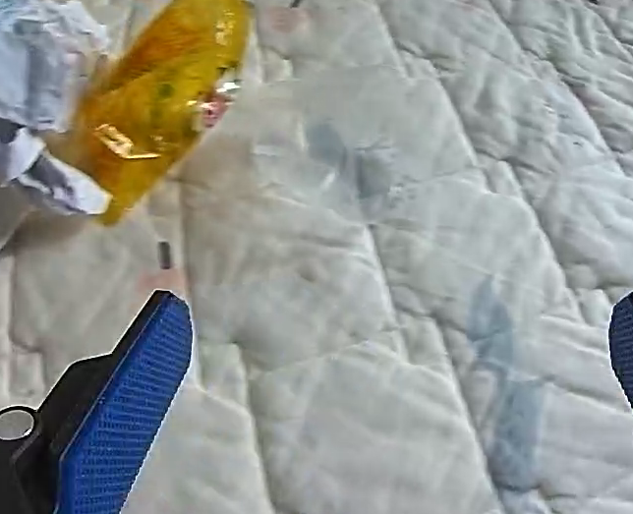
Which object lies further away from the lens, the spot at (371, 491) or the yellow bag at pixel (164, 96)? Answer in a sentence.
Checking the spot at (371, 491) against the yellow bag at pixel (164, 96), the farther from the camera turns out to be the yellow bag at pixel (164, 96).
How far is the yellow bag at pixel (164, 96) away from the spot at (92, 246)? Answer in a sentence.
A straight line from the yellow bag at pixel (164, 96) to the spot at (92, 246) would be 6.9 centimeters long.
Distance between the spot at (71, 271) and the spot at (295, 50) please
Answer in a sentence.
From the spot at (71, 271) to the spot at (295, 50) it is 16.6 centimeters.
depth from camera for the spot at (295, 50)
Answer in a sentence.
From the viewpoint of this photo, the spot at (295, 50) is 31.2 centimeters away.
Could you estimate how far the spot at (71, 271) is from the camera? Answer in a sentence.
Seen from the camera, the spot at (71, 271) lies at a depth of 23.6 centimeters.
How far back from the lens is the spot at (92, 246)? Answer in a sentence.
The distance between the lens and the spot at (92, 246) is 24.3 centimeters.
